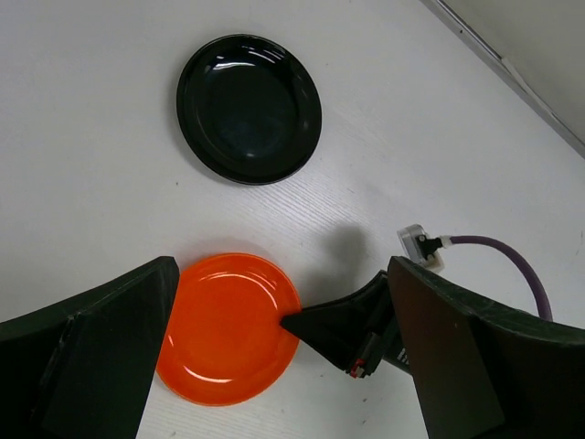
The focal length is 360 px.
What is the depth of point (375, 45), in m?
0.435
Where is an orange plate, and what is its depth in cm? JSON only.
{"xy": [226, 349], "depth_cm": 36.2}
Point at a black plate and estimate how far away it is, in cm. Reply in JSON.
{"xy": [249, 104], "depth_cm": 36.6}
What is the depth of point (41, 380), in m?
0.072
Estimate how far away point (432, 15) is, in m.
0.471
